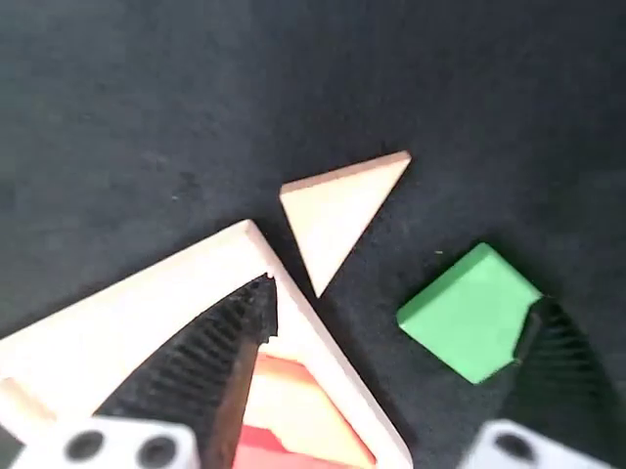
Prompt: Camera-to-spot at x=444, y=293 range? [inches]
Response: Roughly 5.2 in.

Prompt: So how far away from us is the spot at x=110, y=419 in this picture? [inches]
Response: Roughly 3.1 in.

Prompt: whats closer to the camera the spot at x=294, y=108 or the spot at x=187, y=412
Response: The spot at x=187, y=412.

